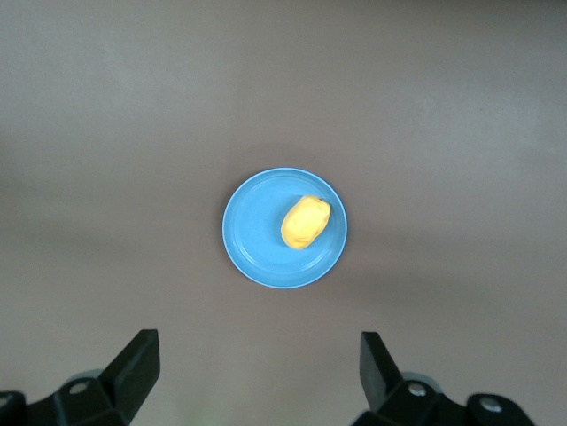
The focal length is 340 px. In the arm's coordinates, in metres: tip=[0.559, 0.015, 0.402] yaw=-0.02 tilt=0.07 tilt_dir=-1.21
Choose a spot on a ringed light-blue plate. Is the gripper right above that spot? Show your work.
Ringed light-blue plate: at (259, 206)
Spot straight below the gripper: (269, 205)
Offset right in the image ≈ -0.017 m
Offset up in the image ≈ 0.000 m
Image right, in the arm's axes = (cos(yaw), sin(yaw)) = (cos(-0.02), sin(-0.02)) = (1.000, -0.020)
Image up, in the arm's axes = (-sin(yaw), cos(yaw)) = (0.020, 1.000)
Move = offset right * image right + offset up * image up = -0.017 * (1.000, -0.020) + 0.000 * (0.020, 1.000) = (-0.017, 0.000) m
Goal = tip + move = (0.559, 0.015) + (-0.017, 0.000) = (0.542, 0.015) m
Length of the move = sqrt((-0.017)^2 + 0.000^2) = 0.017 m
Lined up (within 0.02 m)? 0.017 < 0.02, so yes
